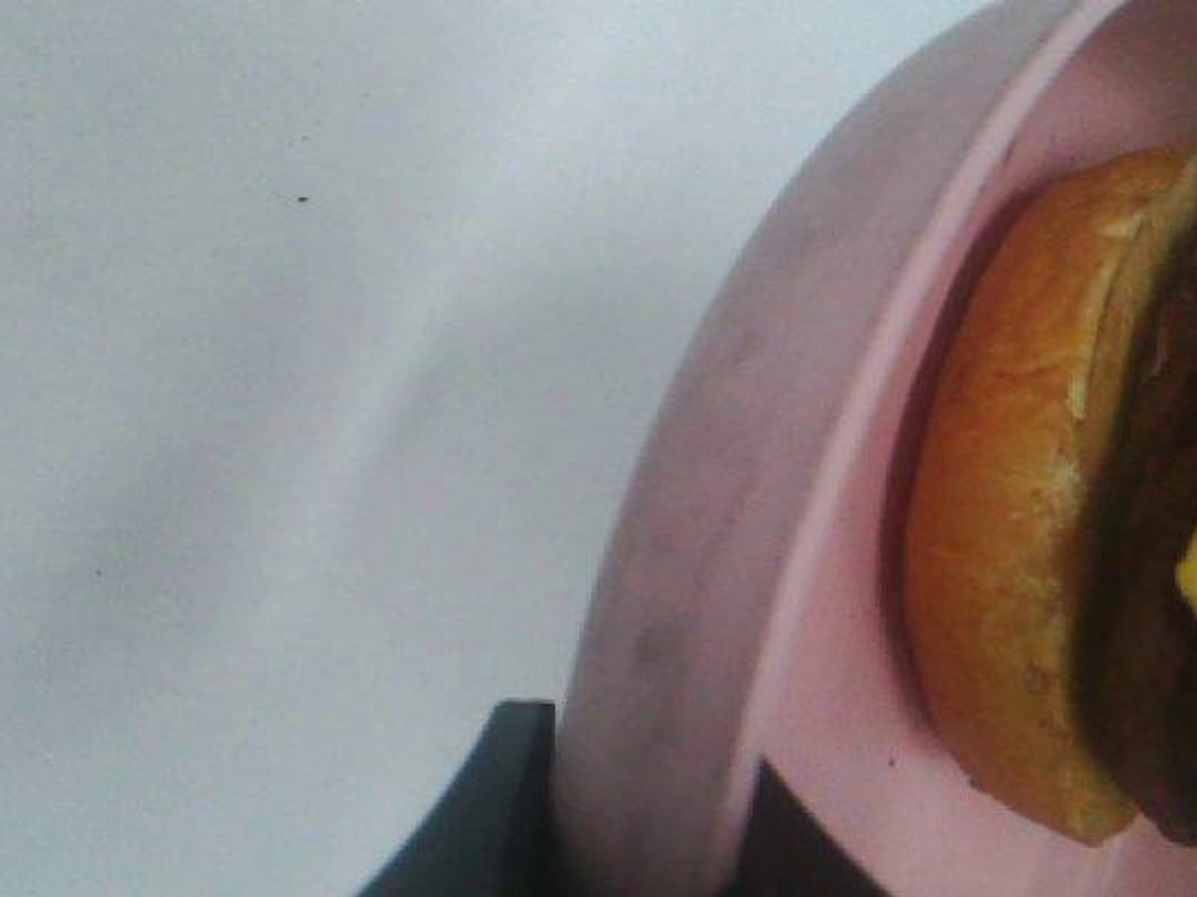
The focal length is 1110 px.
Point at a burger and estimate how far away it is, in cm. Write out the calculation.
Location: (1071, 511)
Edges: (1108, 163), (1108, 838)
Span in the image = 838 - 163 = 675 px
Real span: about 8.5 cm
Distance = focal length * real span / span in the image = 1110 * 8.5 / 675 = 14.0 cm
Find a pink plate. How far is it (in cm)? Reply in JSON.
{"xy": [693, 602], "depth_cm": 8.1}
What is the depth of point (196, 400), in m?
0.23
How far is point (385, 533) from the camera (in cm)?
26.1
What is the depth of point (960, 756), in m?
0.15
